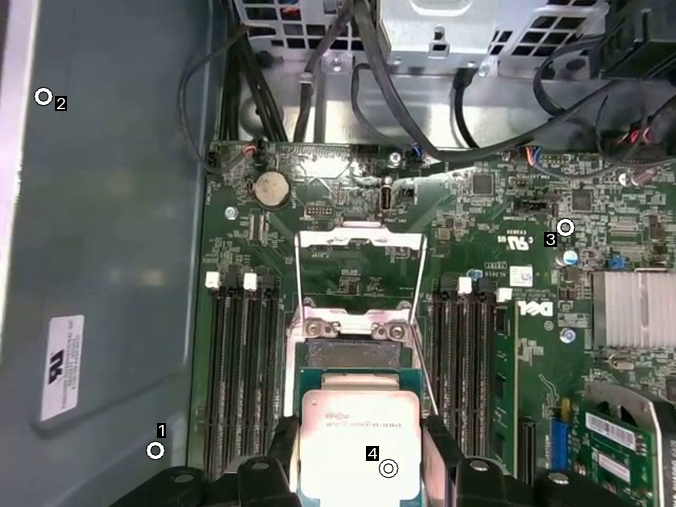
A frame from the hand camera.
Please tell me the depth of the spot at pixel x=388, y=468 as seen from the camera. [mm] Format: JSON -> {"value_mm": 147}
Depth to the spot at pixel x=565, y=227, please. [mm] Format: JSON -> {"value_mm": 242}
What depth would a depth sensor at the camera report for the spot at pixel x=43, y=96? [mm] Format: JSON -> {"value_mm": 111}
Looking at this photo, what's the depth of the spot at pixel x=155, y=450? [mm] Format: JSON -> {"value_mm": 201}
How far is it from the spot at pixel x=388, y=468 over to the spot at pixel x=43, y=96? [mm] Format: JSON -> {"value_mm": 156}
